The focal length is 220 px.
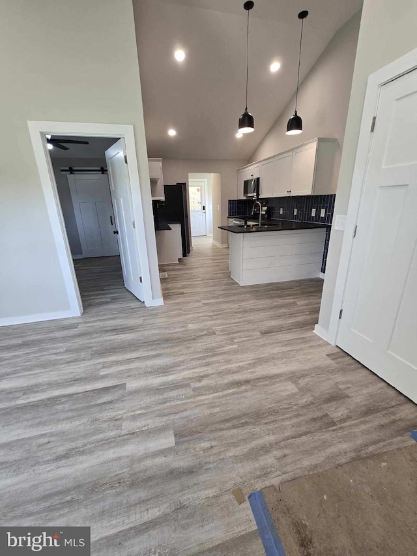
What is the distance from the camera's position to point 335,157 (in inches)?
139

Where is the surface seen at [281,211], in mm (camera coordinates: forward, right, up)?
(5203, 1697, 1553)

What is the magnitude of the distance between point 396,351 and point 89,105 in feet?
11.7

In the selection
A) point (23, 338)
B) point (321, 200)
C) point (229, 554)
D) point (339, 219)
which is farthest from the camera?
point (321, 200)

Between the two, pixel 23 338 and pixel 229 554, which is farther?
pixel 23 338

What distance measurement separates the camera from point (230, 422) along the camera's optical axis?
1.43 m

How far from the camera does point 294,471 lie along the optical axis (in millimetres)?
1163

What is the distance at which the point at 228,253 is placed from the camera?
20.4 feet

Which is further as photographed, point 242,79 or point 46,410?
point 242,79

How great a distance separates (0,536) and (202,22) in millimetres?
5250

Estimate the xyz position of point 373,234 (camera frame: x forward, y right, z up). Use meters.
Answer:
(1.70, 1.26, 0.33)

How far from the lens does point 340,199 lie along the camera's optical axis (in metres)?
1.97

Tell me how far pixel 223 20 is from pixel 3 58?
2.85 meters

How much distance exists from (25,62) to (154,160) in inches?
77.8

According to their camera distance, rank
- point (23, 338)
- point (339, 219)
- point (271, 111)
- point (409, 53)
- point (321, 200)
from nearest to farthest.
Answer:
point (409, 53) → point (339, 219) → point (23, 338) → point (321, 200) → point (271, 111)

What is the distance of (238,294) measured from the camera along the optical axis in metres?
3.43

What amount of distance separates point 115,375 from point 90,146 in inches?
208

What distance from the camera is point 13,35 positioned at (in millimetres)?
2047

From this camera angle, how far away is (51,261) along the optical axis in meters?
2.67

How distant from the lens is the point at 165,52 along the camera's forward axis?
3469 mm

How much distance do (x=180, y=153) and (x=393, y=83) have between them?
205 inches

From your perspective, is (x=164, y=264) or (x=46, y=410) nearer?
(x=46, y=410)

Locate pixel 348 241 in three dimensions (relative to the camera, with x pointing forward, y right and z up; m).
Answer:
(1.90, 1.19, 0.31)
